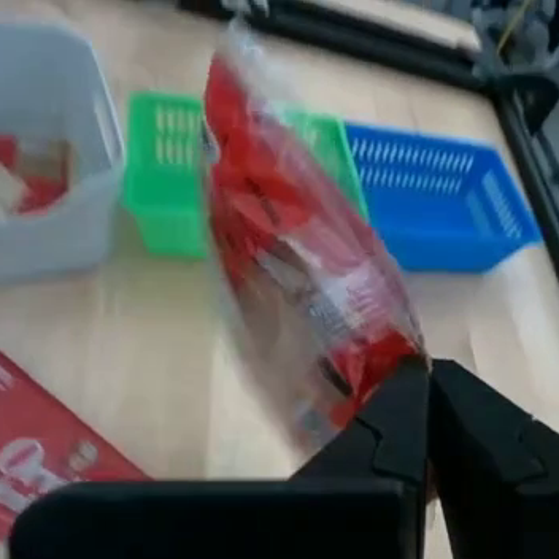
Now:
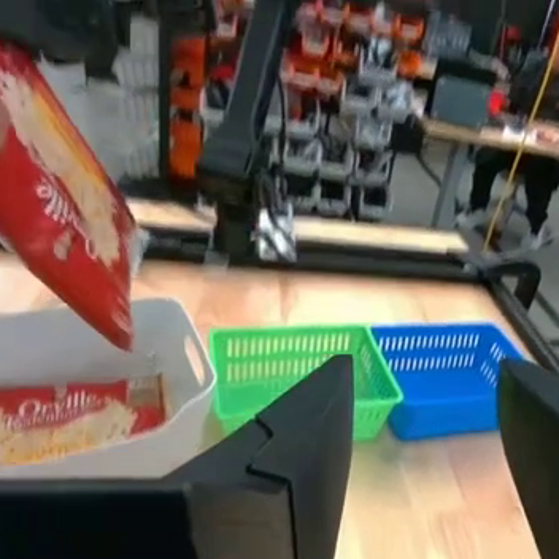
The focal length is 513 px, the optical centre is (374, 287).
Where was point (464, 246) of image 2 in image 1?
[477, 44]
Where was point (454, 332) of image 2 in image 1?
[446, 149]
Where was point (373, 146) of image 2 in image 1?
out of view
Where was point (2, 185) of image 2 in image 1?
out of view
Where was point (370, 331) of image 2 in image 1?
[344, 129]
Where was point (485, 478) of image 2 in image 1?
[444, 324]
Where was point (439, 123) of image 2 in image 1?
out of view
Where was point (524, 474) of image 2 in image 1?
on the gripper
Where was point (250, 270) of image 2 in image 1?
[203, 19]
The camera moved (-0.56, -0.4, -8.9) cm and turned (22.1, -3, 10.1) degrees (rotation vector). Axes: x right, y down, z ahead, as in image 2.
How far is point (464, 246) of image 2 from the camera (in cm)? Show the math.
In image 1: (477, 44)
Lens distortion: small
Without the rotation = (477, 44) rotated by (-22.1, 3, -10.1) degrees = (470, 241)
Parallax in x = 470 - 464 = 6 px, too small to triangulate
Depth by eye ≈ 84.9 cm
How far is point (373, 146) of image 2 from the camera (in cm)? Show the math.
In image 1: out of view, so can't triangulate
Depth by eye ≈ 234.7 cm
